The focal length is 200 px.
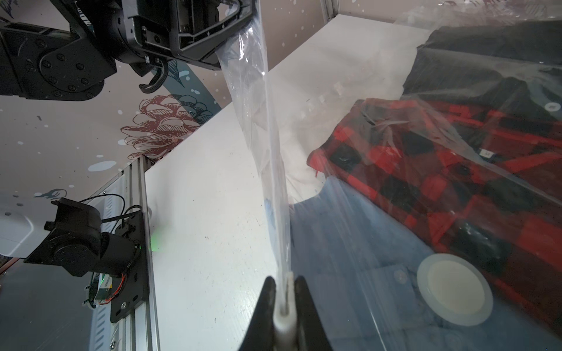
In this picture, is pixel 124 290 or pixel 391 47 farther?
pixel 391 47

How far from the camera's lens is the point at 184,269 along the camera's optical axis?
33.8cm

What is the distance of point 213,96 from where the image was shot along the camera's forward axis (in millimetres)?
606

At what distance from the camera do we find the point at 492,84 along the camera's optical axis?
0.273 metres

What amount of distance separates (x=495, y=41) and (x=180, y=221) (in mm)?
617

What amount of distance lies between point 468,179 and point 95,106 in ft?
2.431

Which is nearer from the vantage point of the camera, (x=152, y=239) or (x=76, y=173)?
(x=152, y=239)

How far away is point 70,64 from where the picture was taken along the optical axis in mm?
181

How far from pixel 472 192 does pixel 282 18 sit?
0.611 meters

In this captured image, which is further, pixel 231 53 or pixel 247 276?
pixel 247 276

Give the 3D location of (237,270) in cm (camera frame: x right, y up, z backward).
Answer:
(-6.5, -13.7, -30.0)

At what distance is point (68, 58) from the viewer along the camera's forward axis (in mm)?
178

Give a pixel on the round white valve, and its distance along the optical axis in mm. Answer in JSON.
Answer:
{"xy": [453, 285], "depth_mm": 182}

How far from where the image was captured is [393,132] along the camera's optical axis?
0.294 m

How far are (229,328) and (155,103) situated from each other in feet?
1.785

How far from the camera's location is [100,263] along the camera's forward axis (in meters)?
0.328

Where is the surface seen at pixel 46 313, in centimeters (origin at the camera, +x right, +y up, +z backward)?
(-48.2, -26.8, -40.7)

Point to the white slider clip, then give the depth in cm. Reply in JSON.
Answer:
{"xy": [284, 319], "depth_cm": 6.9}

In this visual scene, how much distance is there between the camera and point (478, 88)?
10.97 inches
